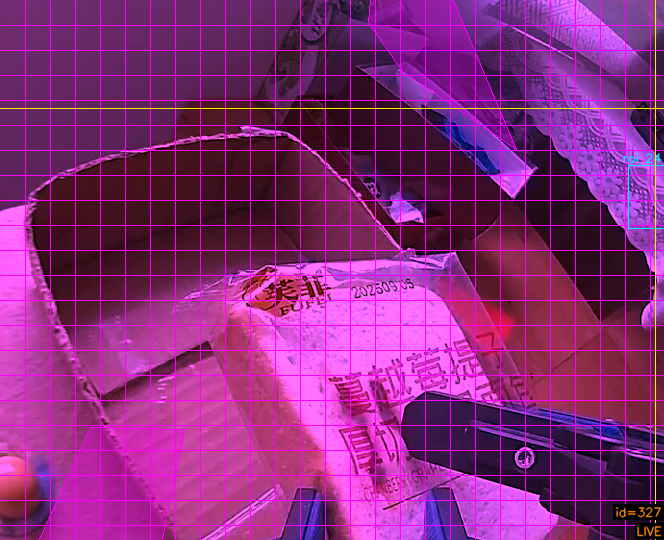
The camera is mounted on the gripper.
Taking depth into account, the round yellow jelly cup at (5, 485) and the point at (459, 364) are 0.186 metres apart.
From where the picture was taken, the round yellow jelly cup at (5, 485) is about 0.154 metres away.
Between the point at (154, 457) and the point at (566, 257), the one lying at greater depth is the point at (566, 257).
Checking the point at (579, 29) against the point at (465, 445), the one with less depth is the point at (465, 445).
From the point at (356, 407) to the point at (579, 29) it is 1.341 metres.
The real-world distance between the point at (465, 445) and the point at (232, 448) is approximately 0.140 metres.
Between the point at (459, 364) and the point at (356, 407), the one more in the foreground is the point at (356, 407).
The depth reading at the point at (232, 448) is 0.219 metres.
